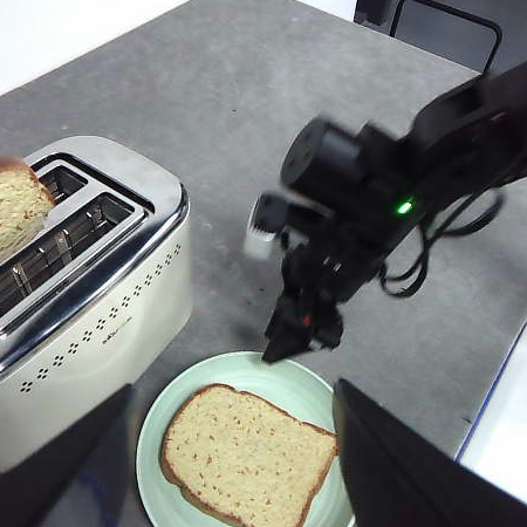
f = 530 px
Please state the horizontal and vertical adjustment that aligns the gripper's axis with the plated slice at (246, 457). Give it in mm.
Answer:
7 millimeters right, 256 millimeters down.
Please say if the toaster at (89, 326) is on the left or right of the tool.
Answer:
Left.
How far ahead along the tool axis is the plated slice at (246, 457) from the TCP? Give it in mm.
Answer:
284 millimeters.
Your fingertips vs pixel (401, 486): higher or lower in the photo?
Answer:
Higher.
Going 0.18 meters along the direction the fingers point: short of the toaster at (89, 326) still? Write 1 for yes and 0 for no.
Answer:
1
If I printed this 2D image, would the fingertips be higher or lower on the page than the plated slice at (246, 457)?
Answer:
Higher.
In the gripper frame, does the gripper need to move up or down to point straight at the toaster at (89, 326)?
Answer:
Down.
